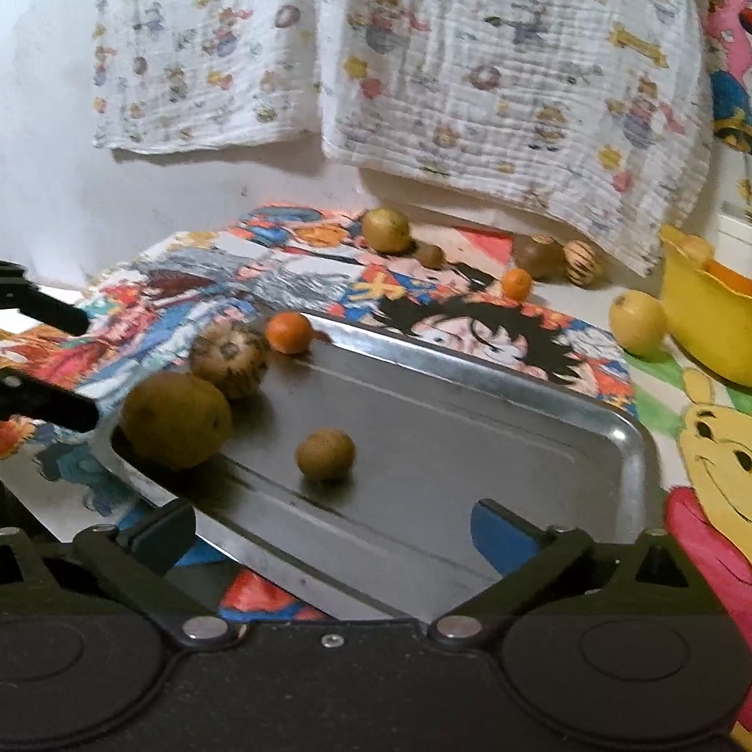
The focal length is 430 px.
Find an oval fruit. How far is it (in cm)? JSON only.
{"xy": [326, 455], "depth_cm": 21.1}
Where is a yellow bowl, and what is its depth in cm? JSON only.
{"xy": [699, 306], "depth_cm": 28.1}
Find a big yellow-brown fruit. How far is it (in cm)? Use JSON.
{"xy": [175, 419], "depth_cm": 19.4}
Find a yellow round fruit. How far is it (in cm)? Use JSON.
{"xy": [638, 317], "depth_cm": 29.8}
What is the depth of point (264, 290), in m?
0.398
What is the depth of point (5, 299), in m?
0.204
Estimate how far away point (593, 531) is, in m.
0.186
